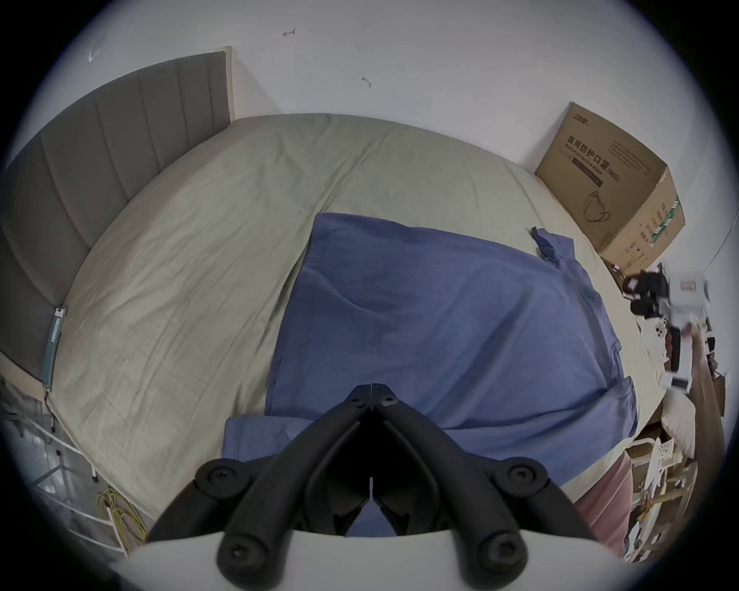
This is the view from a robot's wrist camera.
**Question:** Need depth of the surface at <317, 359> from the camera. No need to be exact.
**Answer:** The z-distance from the camera to the surface at <317, 359> is 8 in.

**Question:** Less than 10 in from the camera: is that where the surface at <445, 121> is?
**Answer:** no

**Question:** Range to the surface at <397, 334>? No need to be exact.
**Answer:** From where the picture was taken, the surface at <397, 334> is about 9 in away.

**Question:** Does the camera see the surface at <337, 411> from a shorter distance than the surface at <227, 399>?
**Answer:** yes

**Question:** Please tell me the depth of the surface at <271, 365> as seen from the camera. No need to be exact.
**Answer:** From where the picture was taken, the surface at <271, 365> is about 7 in away.

